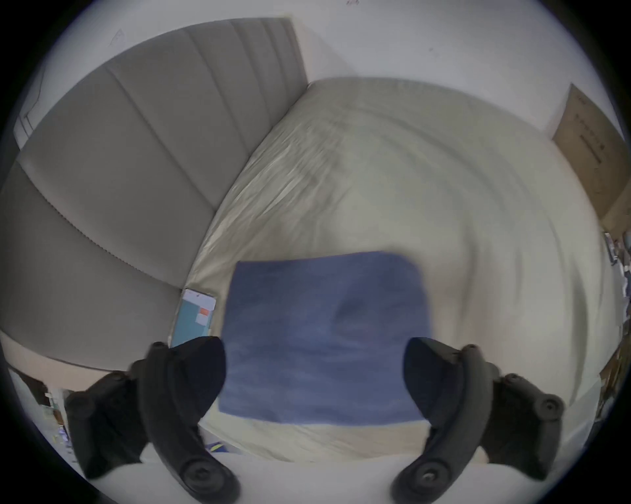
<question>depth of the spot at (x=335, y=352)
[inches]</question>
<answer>7.2</answer>
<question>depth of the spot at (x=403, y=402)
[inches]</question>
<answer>5.6</answer>
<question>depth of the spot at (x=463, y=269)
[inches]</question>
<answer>7.9</answer>
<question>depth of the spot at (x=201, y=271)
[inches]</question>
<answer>10.6</answer>
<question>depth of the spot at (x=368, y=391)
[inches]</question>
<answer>6.2</answer>
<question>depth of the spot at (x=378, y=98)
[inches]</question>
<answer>17.5</answer>
